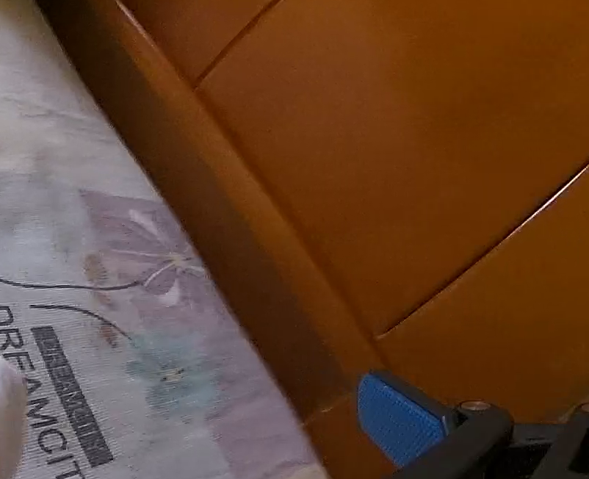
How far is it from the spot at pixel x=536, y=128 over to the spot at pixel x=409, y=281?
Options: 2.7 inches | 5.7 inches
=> 5.7 inches
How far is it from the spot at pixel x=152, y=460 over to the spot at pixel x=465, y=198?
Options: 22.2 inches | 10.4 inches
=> 10.4 inches
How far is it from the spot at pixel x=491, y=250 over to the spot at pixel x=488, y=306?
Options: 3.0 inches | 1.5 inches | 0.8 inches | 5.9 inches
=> 1.5 inches
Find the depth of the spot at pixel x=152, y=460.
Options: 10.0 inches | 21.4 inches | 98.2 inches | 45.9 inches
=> 10.0 inches
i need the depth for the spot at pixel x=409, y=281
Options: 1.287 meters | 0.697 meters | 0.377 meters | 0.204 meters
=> 0.377 meters
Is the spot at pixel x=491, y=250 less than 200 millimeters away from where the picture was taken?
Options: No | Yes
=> No
